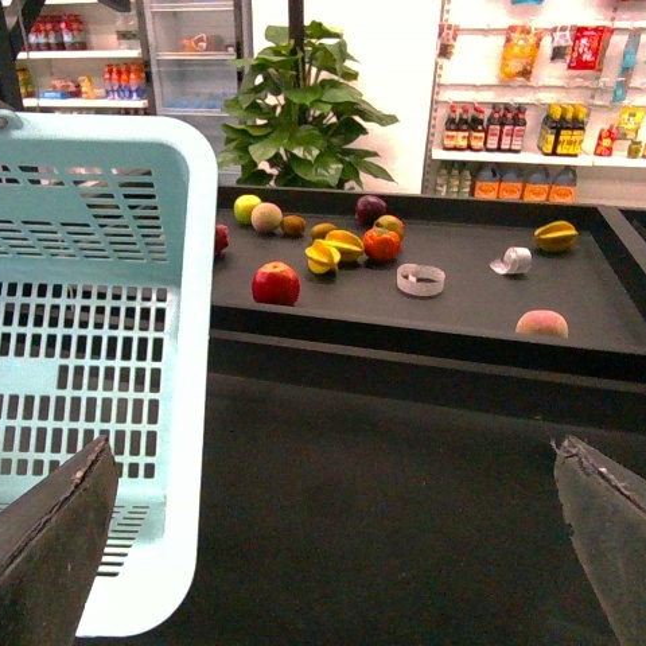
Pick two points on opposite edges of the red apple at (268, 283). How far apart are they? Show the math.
Real size: about 9.2 cm
Edge pixels: (252, 283), (299, 283)
Size in pixels = 299 - 252 = 47 px
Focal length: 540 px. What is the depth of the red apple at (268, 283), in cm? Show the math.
Depth = focal length * real size / size in pixels = 540 * 9.2 / 47 = 105.7 cm
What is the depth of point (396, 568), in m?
0.551
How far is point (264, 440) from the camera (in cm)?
71.2
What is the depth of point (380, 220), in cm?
131.8
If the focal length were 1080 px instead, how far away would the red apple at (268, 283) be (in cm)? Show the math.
Depth = focal length * real size / size in pixels = 1080 * 9.2 / 47 = 211.4 cm
